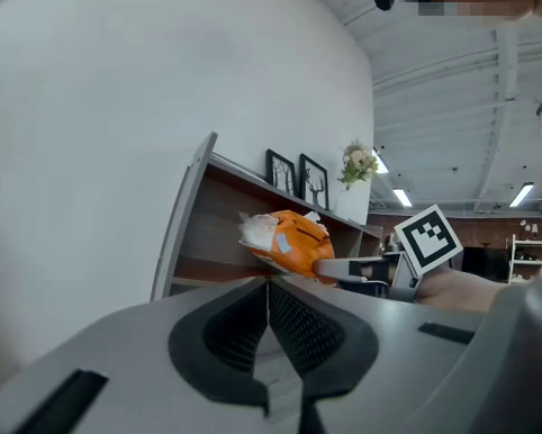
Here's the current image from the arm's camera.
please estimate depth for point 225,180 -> 15.1 in
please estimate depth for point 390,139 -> 86.9 in
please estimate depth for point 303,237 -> 9.8 in
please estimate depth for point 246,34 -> 16.3 in
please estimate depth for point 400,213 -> 171.1 in
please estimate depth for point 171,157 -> 14.0 in
